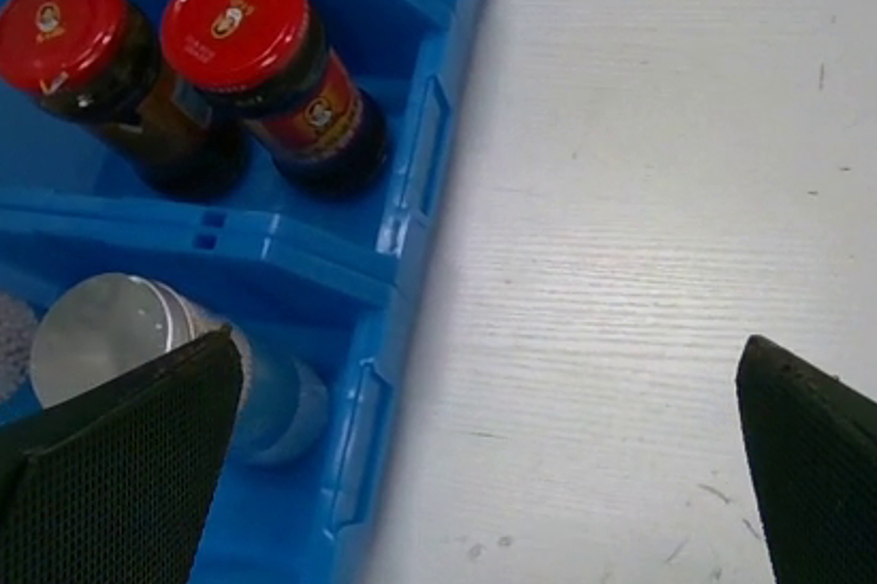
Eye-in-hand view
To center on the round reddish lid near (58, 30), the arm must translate left.
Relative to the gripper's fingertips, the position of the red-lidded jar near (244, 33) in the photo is higher.
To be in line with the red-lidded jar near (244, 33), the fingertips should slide 11 cm left.
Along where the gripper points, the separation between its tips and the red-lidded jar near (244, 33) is 22 cm.
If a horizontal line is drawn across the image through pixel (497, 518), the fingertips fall above it.
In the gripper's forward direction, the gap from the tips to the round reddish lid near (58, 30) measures 23 cm.
